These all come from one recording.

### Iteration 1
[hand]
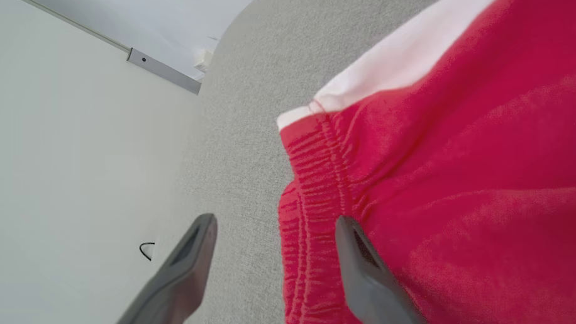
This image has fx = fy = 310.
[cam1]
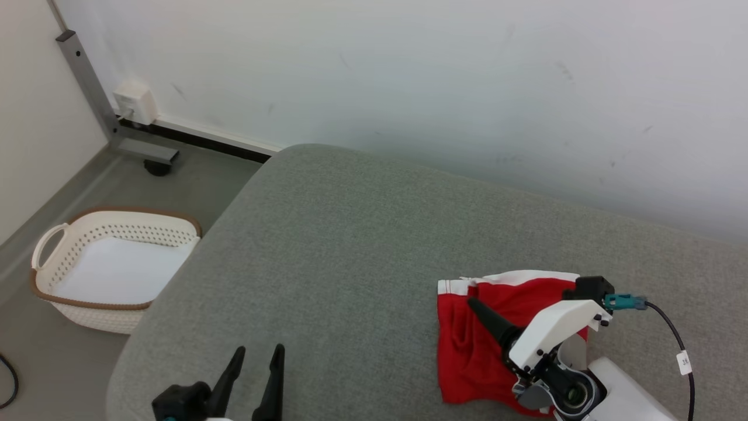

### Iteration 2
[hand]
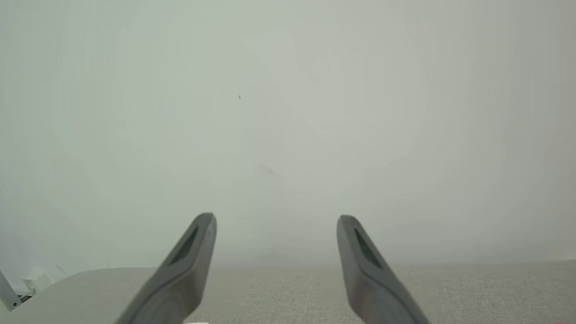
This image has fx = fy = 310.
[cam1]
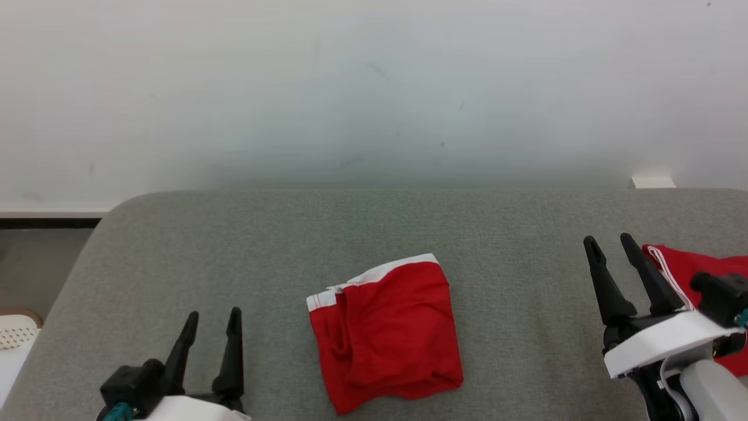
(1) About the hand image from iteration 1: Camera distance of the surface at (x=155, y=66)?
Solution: 97.3 cm.
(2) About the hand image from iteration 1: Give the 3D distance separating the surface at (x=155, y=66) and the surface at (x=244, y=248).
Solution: 89.9 cm.
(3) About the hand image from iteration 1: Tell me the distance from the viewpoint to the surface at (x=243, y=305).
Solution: 22.5 cm.
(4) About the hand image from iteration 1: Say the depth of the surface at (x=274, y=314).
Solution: 19.6 cm.
